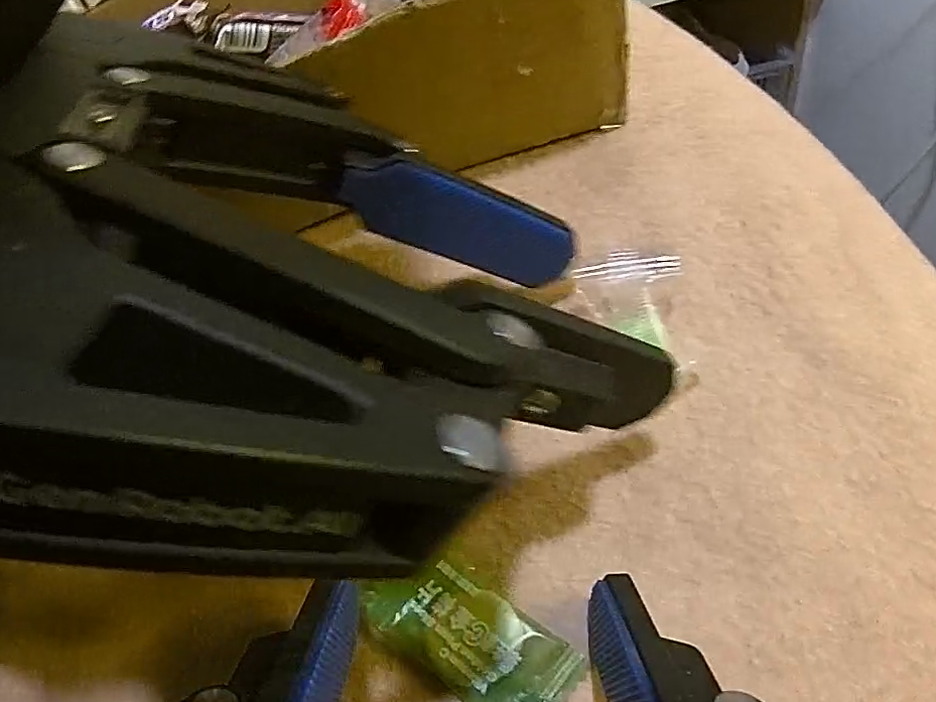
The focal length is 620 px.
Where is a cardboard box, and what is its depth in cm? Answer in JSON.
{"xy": [516, 63], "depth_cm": 14.6}
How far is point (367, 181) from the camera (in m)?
0.113
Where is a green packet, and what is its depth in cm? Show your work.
Location: (505, 664)
Edges: (437, 676), (502, 597)
Apparent span = sqrt((502 - 437)**2 + (676 - 597)**2) = 102 px
True span ~ 2.1 cm
Distance from the camera = focal length * true span / apparent span = 620 * 2.1 / 102 = 12.8 cm
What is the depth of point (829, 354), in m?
0.131
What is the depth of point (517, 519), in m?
0.134
